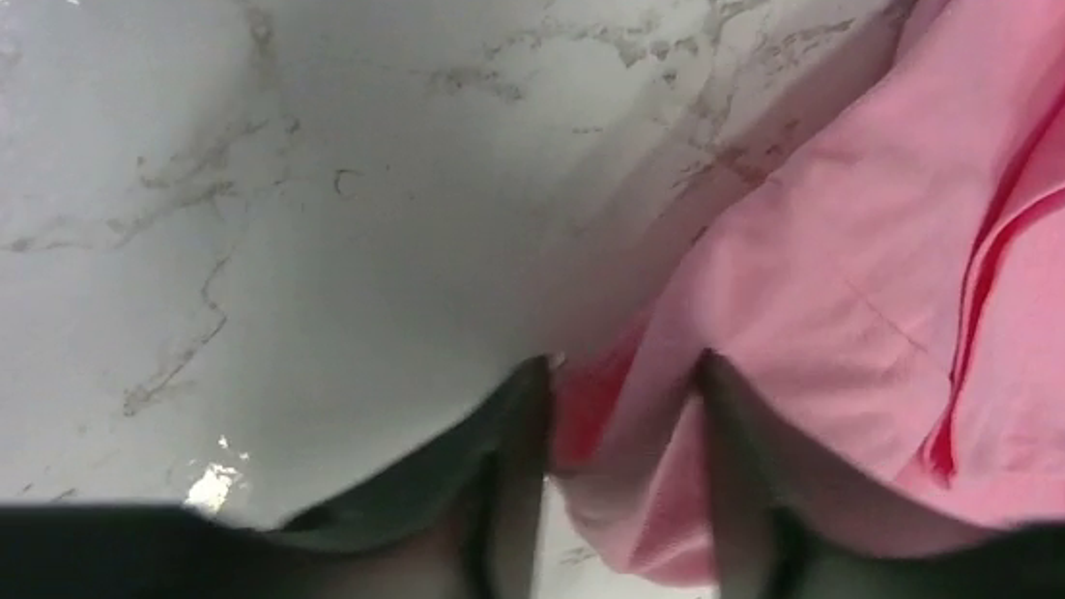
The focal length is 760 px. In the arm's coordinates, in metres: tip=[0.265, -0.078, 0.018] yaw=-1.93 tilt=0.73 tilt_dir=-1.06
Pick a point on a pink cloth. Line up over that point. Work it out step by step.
Pink cloth: at (977, 288)
Going straight down, the gripper lands at: (620, 378)
Gap right in the picture ≈ 0.091 m
Gap up in the picture ≈ 0.005 m
Picture right, in the arm's axes = (cos(yaw), sin(yaw)) = (cos(-1.93), sin(-1.93)) = (-0.352, -0.936)
Picture up, in the arm's axes = (-sin(yaw), cos(yaw)) = (0.936, -0.352)
Move = gap right · picture right + gap up · picture up = 0.091 · (-0.352, -0.936) + 0.005 · (0.936, -0.352) = (-0.027, -0.087) m
Target = tip + move = (0.265, -0.078) + (-0.027, -0.087) = (0.238, -0.165) m
Distance to move = √((-0.027)² + (-0.087)²) = 0.091 m
Lined up to begin with (within 0.02 m)? 0.091 ≥ 0.02, so no
